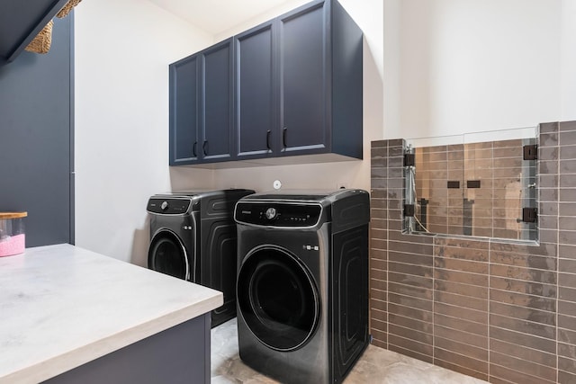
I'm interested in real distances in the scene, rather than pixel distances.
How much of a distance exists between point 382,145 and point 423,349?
4.29 feet

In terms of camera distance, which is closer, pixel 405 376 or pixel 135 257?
pixel 405 376

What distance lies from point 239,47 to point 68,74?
114cm

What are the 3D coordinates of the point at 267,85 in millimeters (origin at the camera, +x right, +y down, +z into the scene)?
(-144, -753, 2010)

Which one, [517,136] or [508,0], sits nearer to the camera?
[517,136]

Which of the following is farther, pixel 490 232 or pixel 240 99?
pixel 240 99

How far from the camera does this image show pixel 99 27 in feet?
7.14

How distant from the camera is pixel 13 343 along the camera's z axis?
21.1 inches

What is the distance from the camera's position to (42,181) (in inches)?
57.0

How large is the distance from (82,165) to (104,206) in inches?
13.5

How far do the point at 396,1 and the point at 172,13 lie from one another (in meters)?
1.96

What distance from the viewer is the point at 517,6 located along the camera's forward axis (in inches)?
72.3

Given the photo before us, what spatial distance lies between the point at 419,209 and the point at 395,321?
0.75m

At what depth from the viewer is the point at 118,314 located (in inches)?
25.7

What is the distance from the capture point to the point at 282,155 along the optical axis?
1.93 m

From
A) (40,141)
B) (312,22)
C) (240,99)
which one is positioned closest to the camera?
(40,141)

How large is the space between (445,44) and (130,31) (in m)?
2.50

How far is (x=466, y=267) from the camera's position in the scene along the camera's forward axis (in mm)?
1624

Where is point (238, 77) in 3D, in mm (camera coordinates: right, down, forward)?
(-385, -880, 2184)

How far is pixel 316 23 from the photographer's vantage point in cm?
177

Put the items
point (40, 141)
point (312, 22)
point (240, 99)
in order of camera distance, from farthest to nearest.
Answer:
point (240, 99) → point (312, 22) → point (40, 141)

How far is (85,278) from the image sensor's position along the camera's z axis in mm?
902

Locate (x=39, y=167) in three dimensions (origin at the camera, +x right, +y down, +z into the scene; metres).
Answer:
(-1.26, -0.12, 1.44)
